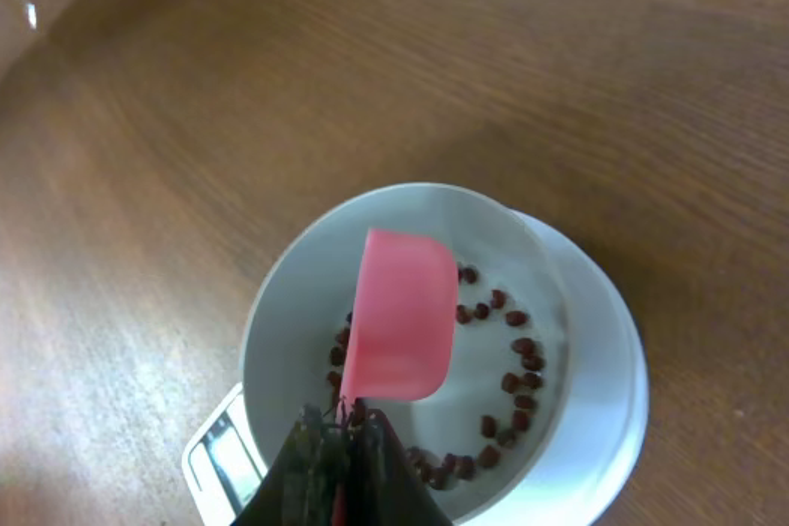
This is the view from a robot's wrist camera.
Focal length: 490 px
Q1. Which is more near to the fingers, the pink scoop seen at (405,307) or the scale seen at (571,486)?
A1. pink scoop

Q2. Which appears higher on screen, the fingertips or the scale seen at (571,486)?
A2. the fingertips

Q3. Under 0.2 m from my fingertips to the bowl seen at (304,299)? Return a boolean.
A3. true

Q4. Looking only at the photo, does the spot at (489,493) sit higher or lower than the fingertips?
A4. lower

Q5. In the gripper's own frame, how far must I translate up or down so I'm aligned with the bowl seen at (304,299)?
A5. 0.033 m down

